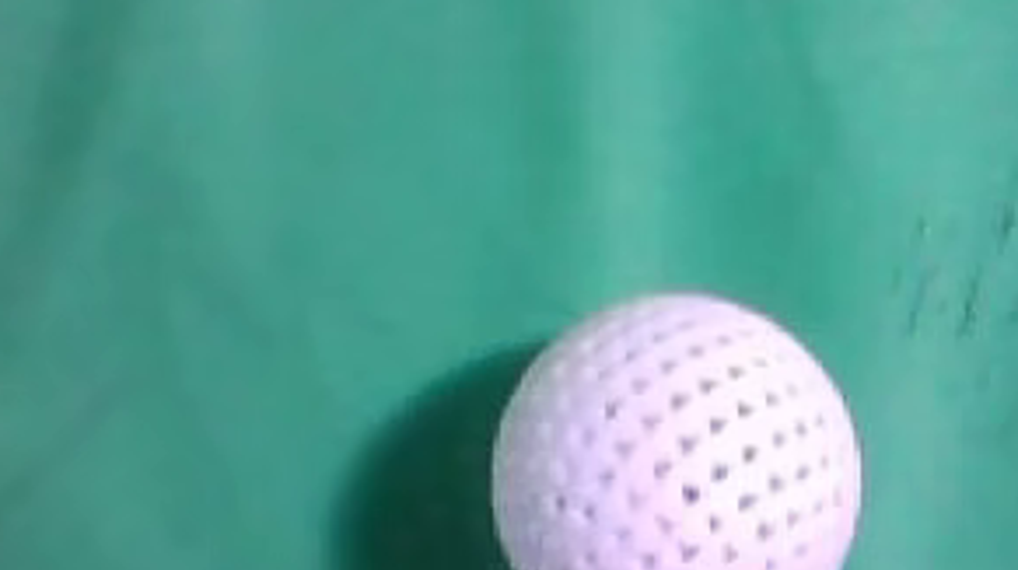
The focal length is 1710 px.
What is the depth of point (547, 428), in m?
0.18
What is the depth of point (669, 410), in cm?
17.6
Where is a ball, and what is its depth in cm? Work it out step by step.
Pixel: (680, 484)
Edge pixels: (491, 480), (862, 480)
Apparent size = 862 − 491 = 371 px
Physical size ≈ 4.0 cm
Depth = focal length × physical size / apparent size = 1710 × 4.0 / 371 = 18.4 cm
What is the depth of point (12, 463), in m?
0.21
